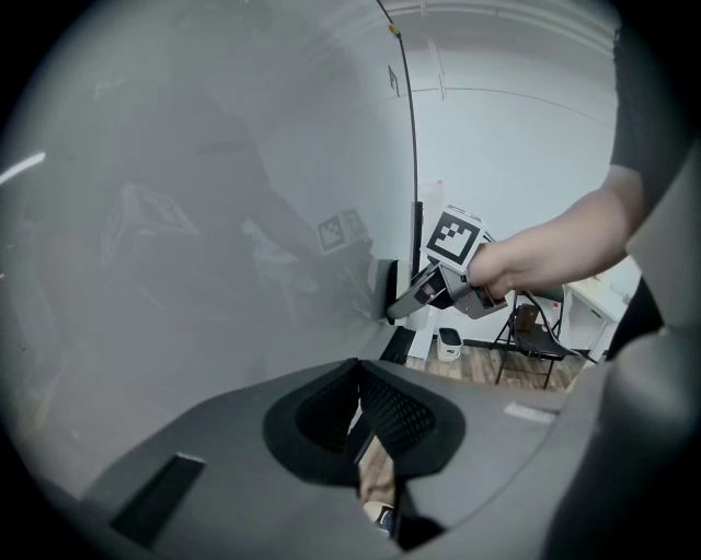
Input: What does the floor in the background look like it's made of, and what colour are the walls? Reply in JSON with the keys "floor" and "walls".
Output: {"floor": "wood planks", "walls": "white"}
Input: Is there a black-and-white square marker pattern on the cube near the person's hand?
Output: Yes, the cube has a black-and-white square marker on it.
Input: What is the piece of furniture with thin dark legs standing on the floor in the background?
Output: It is a dark folding chair.
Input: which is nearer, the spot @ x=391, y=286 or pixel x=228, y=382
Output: pixel x=228, y=382
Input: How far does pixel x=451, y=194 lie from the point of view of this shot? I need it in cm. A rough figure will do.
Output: 102
